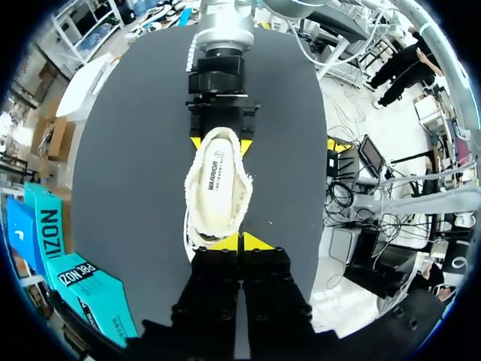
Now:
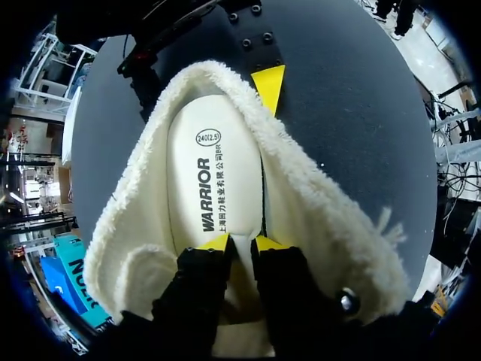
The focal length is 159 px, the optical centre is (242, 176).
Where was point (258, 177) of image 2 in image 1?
[231, 172]
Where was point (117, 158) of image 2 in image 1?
[153, 142]
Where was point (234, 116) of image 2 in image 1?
[229, 150]
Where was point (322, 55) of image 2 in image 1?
[272, 132]
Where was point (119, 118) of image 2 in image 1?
[161, 119]
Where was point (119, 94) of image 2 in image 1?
[162, 102]
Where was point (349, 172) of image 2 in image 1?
[265, 181]
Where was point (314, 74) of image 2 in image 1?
[264, 141]
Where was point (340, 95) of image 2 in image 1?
[271, 152]
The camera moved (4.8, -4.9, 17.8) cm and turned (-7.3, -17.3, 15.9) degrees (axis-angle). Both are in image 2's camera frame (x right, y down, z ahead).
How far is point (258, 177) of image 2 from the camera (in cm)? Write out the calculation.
Same point in image 1: (231, 172)
Lens distortion: small
Corrected for the turn = (231, 172) rotated by (7.3, 17.3, -15.9) degrees = (276, 148)
Parallax in y = 148 - 177 = -29 px
Pixels from centre = 148 - 176 = -28 px
Depth = (focal length * move down - pixels from centre * move ahead) / parallax = (159 * (-4.9) - (-28) * 17.8) / (-29) = (-779.1 - (-498.4)) / (-29) = -280.7 / (-29) = 9.7 cm
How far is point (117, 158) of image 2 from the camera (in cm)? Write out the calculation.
Same point in image 1: (153, 142)
Lens distortion: too large to triangulate
Estimated depth ≈ 15.9 cm
